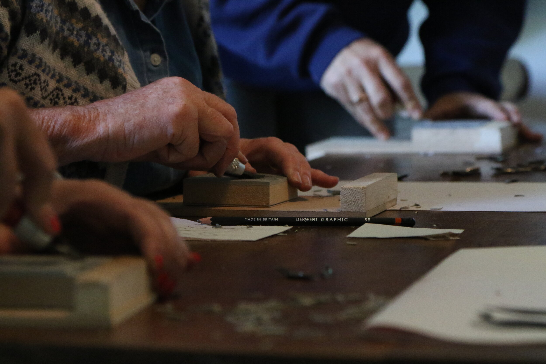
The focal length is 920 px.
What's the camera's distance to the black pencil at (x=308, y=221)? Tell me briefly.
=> 0.730 meters.
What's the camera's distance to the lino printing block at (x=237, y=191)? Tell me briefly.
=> 0.795 meters.
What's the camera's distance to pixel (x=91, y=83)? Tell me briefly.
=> 0.836 meters.
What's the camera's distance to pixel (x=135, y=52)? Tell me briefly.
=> 0.912 meters.
